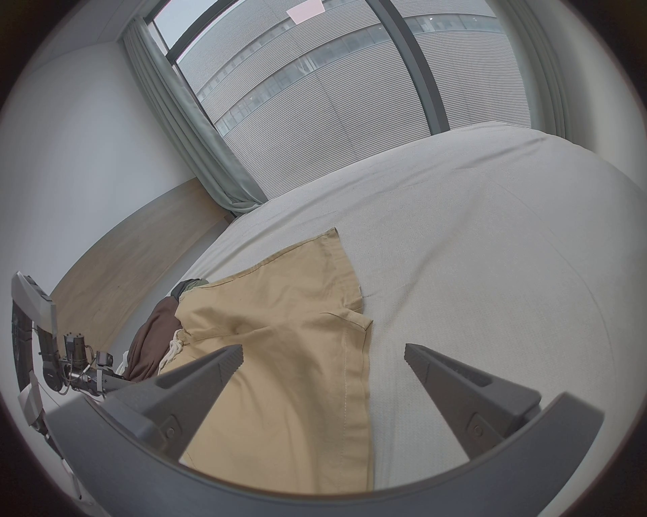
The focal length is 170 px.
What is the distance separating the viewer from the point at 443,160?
0.416 meters

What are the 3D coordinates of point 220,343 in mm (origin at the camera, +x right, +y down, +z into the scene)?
(-164, 136, 238)

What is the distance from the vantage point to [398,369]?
5.21 inches

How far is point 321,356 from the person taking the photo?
144 millimetres

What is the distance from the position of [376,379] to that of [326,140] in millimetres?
1236

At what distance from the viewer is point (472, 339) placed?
0.114m

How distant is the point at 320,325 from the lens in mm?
171

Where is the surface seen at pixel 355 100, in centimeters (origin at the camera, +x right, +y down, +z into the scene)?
(20.1, -96.7, 82.3)

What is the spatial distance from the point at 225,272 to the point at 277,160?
0.952m

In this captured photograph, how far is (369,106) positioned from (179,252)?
57.90 inches

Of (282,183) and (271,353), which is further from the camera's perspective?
(282,183)

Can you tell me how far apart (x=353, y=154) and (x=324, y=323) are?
116.4 centimetres

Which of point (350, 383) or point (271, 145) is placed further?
point (271, 145)

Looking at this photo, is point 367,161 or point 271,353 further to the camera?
point 367,161

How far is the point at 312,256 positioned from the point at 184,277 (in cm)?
81.9

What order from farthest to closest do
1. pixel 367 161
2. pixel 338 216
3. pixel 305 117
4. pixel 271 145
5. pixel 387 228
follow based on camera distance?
pixel 271 145 → pixel 305 117 → pixel 367 161 → pixel 338 216 → pixel 387 228

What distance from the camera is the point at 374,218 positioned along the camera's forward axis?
0.343 m

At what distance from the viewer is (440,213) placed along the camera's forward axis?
0.843 feet

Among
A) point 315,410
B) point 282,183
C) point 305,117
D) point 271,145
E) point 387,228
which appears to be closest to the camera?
point 315,410

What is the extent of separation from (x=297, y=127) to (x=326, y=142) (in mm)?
219

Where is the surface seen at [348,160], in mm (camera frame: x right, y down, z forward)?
(175, -655, 1064)

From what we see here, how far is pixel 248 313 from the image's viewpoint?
225 millimetres

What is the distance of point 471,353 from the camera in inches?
4.22
